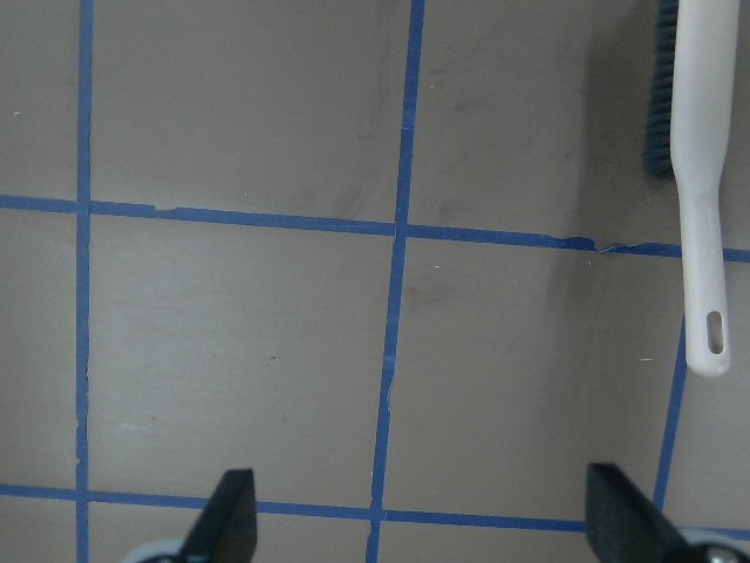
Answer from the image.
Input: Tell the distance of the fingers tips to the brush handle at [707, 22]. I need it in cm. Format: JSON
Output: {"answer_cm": 36.1}
